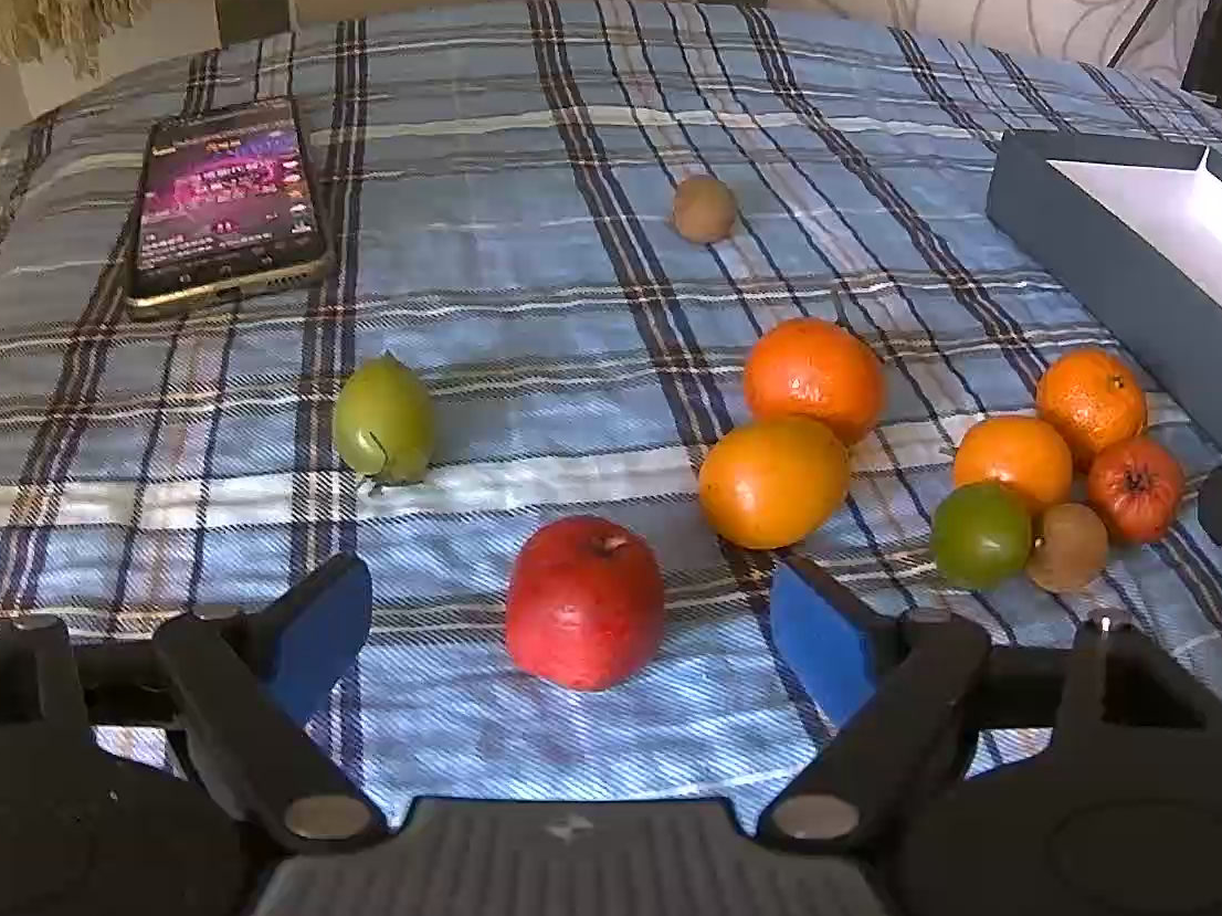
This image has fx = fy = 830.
shallower of the red apple at (585, 585) and the plaid cloth: The red apple
breadth of the red apple at (585, 585): 3.1 centimeters
